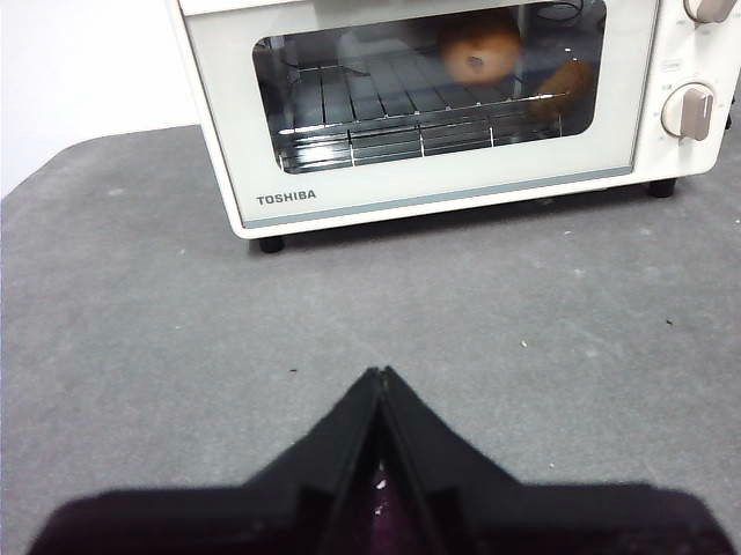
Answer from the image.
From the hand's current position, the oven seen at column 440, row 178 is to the right.
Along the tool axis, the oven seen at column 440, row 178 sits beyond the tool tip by 28 centimeters.
